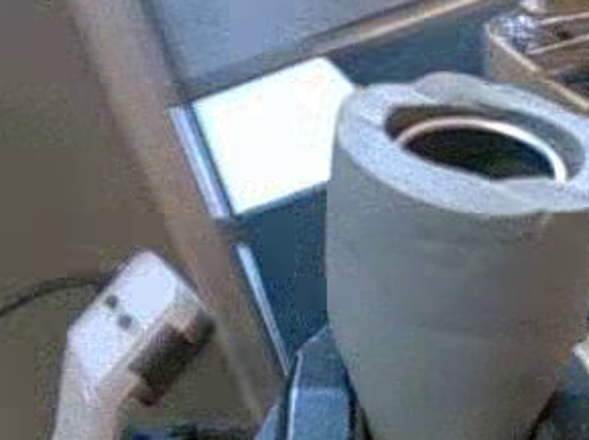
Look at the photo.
### please estimate depth for the spot at [334, 359]
Answer in a sentence.
Seen from the camera, the spot at [334, 359] lies at a depth of 3.3 inches.

### Does the spot at [167, 108] appear deeper in the image than the spot at [354, 404]? Yes or no?
Yes

### Find the distance between the spot at [311, 386] and the camera. Answer in a sentence.
From the viewpoint of this photo, the spot at [311, 386] is 3.2 inches away.

### Find the depth of the spot at [506, 264]. Answer in a sentence.
The distance from the camera to the spot at [506, 264] is 2.6 inches.

### Estimate, in the real 3D scene, the distance from the spot at [311, 386] to the spot at [529, 155]. Answer in a sentence.
A straight line from the spot at [311, 386] to the spot at [529, 155] would be 1.2 inches long.

### From this vantage point, how far off is the spot at [529, 155]? Answer in a sentence.
The distance from the camera to the spot at [529, 155] is 3.0 inches.

### how far away is the spot at [539, 149] from the camera in this shot
Answer in a sentence.
The distance between the lens and the spot at [539, 149] is 3.0 inches.

